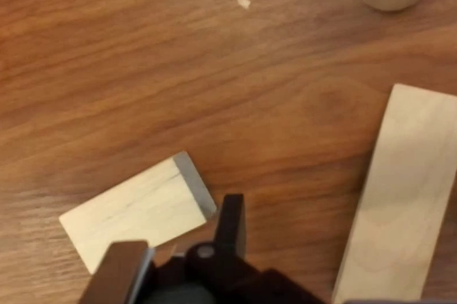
Suppose I mirror this picture across its horizontal axis. Would the sloped wooden block @ (404, 201) then appear on the right or left?
=> right
If a divider were set up midway between the sloped wooden block @ (404, 201) and the rectangular block @ (136, 212), which compartment would the sloped wooden block @ (404, 201) end up in, from the camera's view: left or right?
=> right
Would the rectangular block @ (136, 212) be on the right or left hand side of a person looking over the camera's shoulder?
=> left
